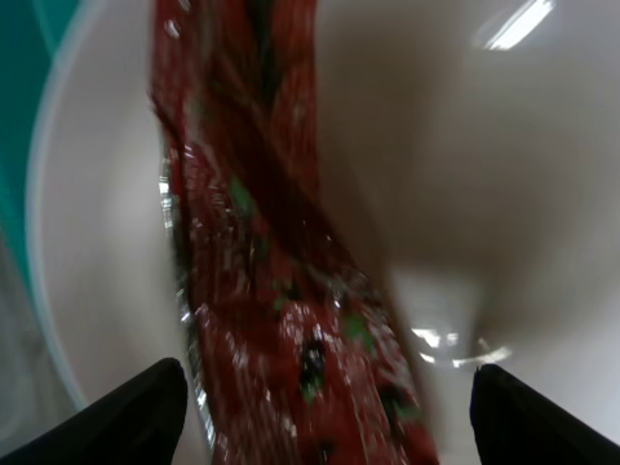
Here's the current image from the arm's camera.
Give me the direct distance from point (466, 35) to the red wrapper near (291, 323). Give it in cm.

7.5 cm

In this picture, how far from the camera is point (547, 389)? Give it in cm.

11.1 cm

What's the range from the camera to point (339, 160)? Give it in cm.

9.9 cm

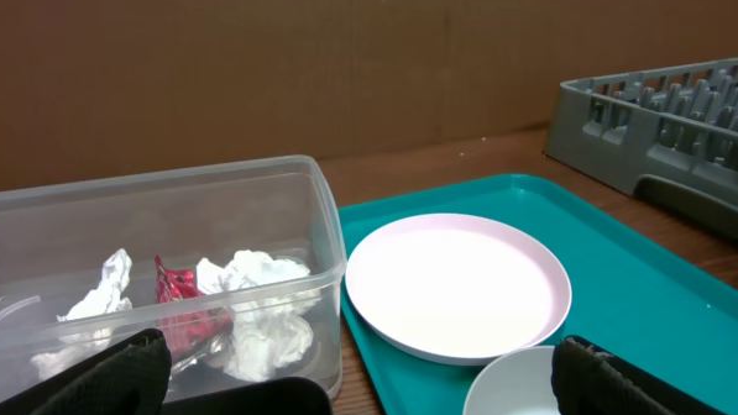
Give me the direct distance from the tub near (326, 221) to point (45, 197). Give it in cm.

24.5 cm

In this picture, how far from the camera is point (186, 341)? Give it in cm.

23.0 cm

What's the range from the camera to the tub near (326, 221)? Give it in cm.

26.9 cm

